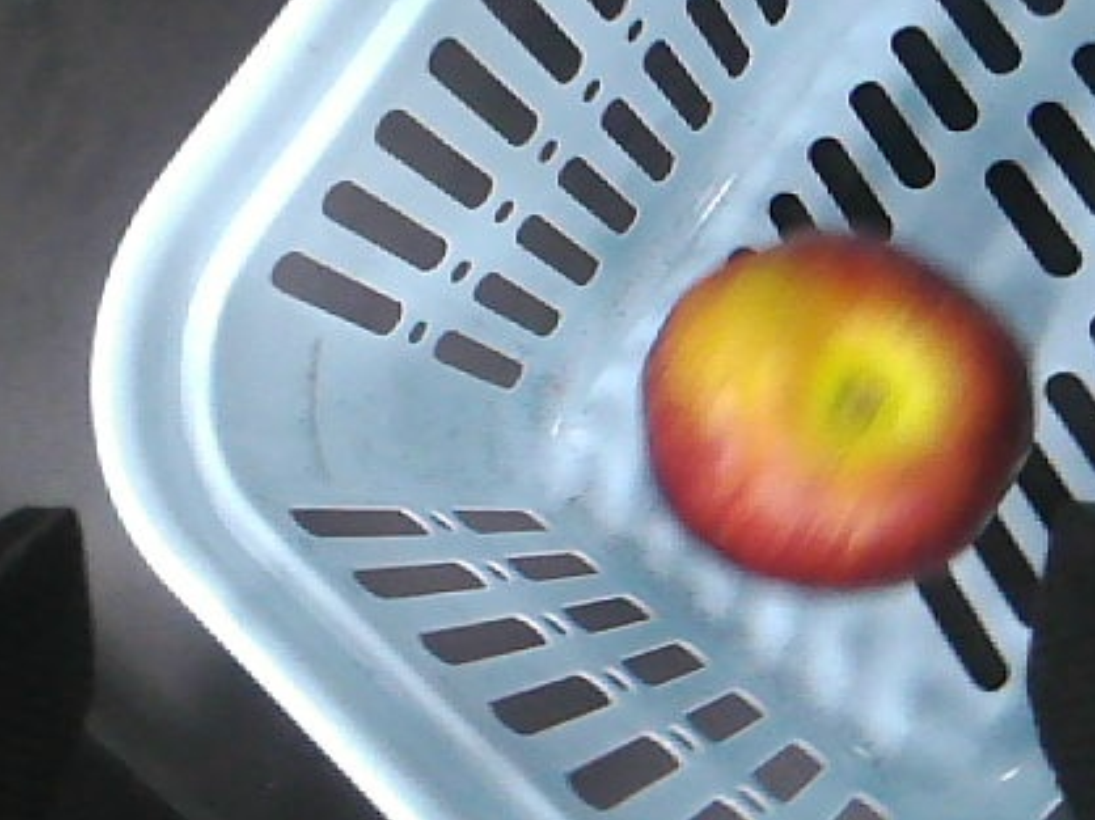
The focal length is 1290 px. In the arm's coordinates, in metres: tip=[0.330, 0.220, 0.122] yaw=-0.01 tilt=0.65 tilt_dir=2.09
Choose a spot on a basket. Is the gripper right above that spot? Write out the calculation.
Basket: at (1064, 45)
Where the gripper would land: (805, 566)
Error right in the image ≈ 0.054 m
Error up in the image ≈ 0.127 m
Image right, in the arm's axes = (cos(yaw), sin(yaw)) = (cos(-0.01), sin(-0.01)) = (1.000, -0.010)
Image up, in the arm's axes = (-sin(yaw), cos(yaw)) = (0.010, 1.000)
Move = error right × image right + error up × image up = 0.054 × (1.000, -0.010) + 0.127 × (0.010, 1.000) = (0.055, 0.126) m
New position = tip + move = (0.330, 0.220) + (0.055, 0.126) = (0.385, 0.346) m
Length of the move = √(0.055² + 0.126²) = 0.137 m
Lined up (within 0.02 m)? 0.137 ≥ 0.02, so no
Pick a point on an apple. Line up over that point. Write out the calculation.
Apple: at (836, 399)
Where the gripper would land: (805, 566)
Error right in the image ≈ 0.006 m
Error up in the image ≈ 0.032 m
Image right, in the arm's axes = (cos(yaw), sin(yaw)) = (cos(-0.01), sin(-0.01)) = (1.000, -0.010)
Image up, in the arm's axes = (-sin(yaw), cos(yaw)) = (0.010, 1.000)
Move = error right × image right + error up × image up = 0.006 × (1.000, -0.010) + 0.032 × (0.010, 1.000) = (0.006, 0.032) m
New position = tip + move = (0.330, 0.220) + (0.006, 0.032) = (0.336, 0.252) m
Length of the move = √(0.006² + 0.032²) = 0.033 m
Lined up before moving (within 0.02 m)? 0.033 ≥ 0.02, so no
